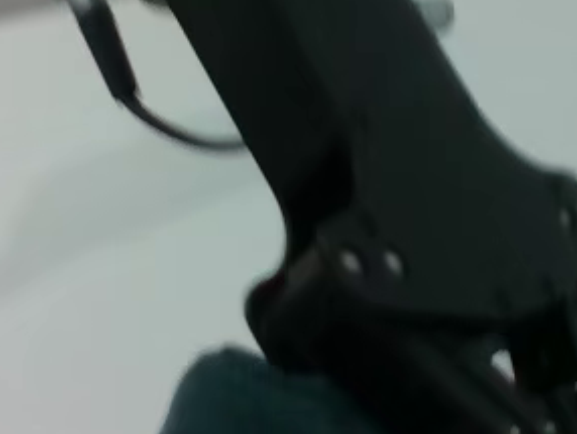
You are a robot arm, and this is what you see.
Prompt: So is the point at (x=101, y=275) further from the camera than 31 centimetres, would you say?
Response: yes

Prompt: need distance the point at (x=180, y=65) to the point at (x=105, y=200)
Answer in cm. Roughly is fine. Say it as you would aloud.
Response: eleven centimetres

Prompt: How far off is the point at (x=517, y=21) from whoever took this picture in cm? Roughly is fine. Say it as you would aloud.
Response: seventy centimetres

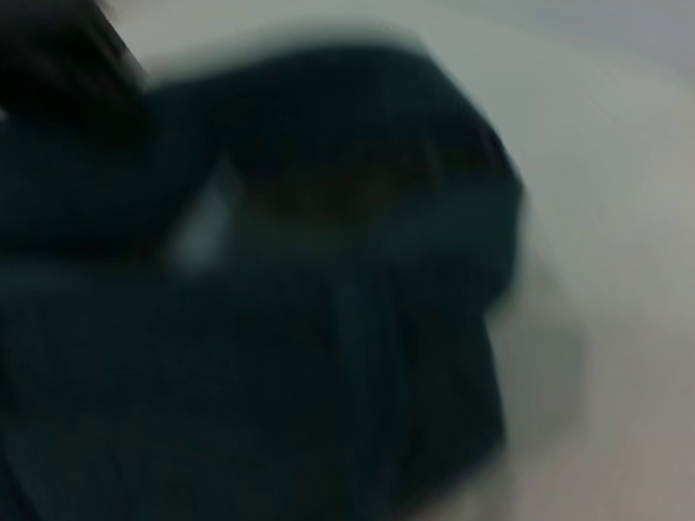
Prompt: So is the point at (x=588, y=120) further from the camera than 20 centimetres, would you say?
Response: yes

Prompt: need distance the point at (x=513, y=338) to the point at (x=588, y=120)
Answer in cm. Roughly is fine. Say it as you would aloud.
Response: seventeen centimetres

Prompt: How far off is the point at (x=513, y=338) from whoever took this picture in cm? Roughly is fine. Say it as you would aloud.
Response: forty-two centimetres

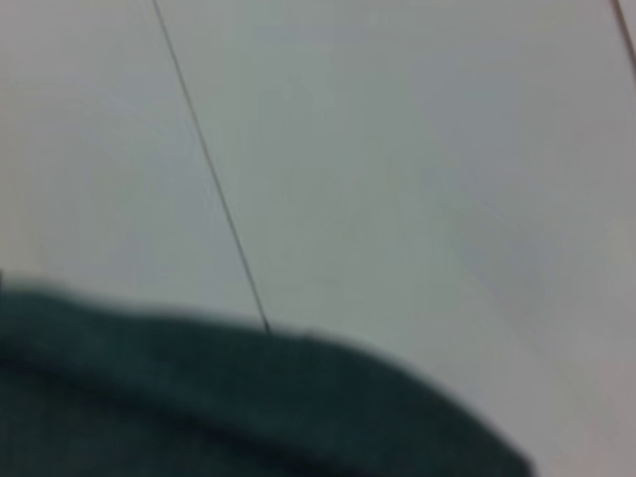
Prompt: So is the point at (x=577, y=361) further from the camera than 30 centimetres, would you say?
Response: yes

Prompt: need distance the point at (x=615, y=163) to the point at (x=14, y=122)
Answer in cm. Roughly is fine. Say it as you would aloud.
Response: sixty-nine centimetres

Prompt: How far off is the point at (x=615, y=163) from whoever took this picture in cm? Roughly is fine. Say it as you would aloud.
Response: forty-eight centimetres

